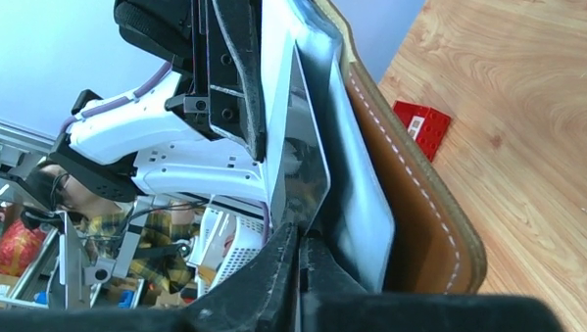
The z-distance from the camera to pixel (335,247) is 126 mm.
Pixel (162,88) has a depth from the camera of 414 mm.
From where the picture was taken, pixel (14,64) is about 731 mm away.
The distance between the lens and pixel (97,278) is 877 mm.
Of pixel (74,297) and pixel (249,231), the shallower in depth is pixel (74,297).
The direct distance between pixel (74,297) and pixel (97,278) works out to 157 mm.
In the real scene, pixel (183,261) and pixel (14,64) are separated by 885 mm, point to point.
The estimated depth of pixel (183,261) from the camera is 1456 mm.
